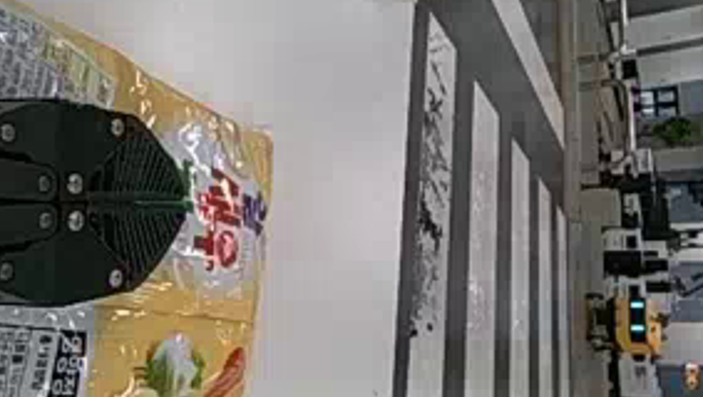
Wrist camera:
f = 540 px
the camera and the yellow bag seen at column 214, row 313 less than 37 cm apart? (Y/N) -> Y
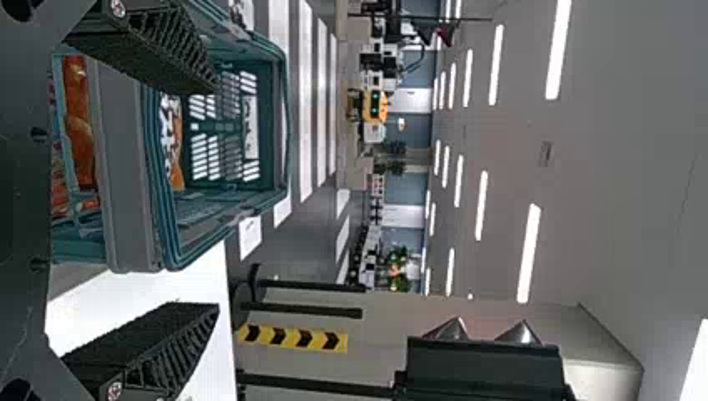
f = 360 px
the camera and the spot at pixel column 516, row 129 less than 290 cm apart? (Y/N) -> N
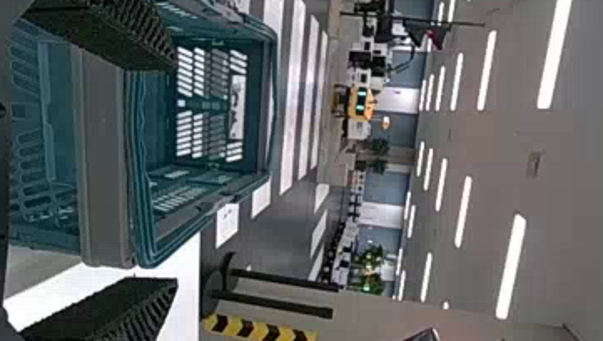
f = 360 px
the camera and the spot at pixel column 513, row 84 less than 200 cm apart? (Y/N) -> N
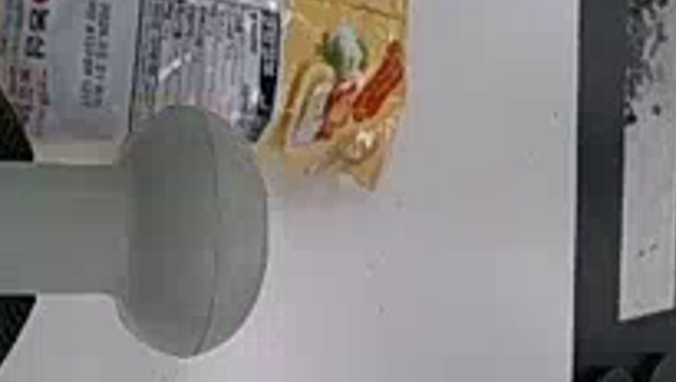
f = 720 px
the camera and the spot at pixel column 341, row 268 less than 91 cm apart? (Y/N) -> Y
